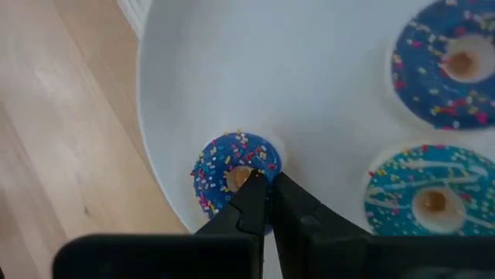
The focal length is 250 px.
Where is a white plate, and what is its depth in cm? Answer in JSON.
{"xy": [268, 64], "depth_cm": 12.6}
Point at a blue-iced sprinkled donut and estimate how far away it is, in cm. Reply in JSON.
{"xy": [240, 148], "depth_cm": 10.3}
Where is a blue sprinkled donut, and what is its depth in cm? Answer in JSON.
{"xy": [451, 101], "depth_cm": 8.4}
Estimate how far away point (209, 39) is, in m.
0.134
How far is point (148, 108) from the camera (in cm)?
13.0
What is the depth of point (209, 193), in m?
0.108
